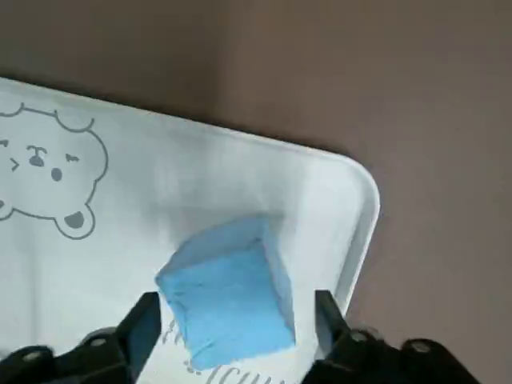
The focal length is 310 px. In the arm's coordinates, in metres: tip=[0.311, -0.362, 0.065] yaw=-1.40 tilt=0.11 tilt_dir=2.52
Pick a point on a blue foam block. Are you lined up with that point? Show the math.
Blue foam block: pixel (227, 289)
Spot straight below the gripper: (240, 301)
Gap right in the picture ≈ -0.005 m
Gap up in the picture ≈ 0.010 m
Picture right, in the arm's axes = (cos(yaw), sin(yaw)) = (cos(-1.40), sin(-1.40)) = (0.170, -0.985)
Picture up, in the arm's axes = (-sin(yaw), cos(yaw)) = (0.985, 0.170)
Move = gap right × picture right + gap up × picture up = -0.005 × (0.170, -0.985) + 0.010 × (0.985, 0.170) = (0.009, 0.007) m
Target = tip + move = (0.311, -0.362) + (0.009, 0.007) = (0.320, -0.355) m
Distance to move = √(0.009² + 0.007²) = 0.011 m
Lined up (within 0.02 m)? 0.011 < 0.02, so yes
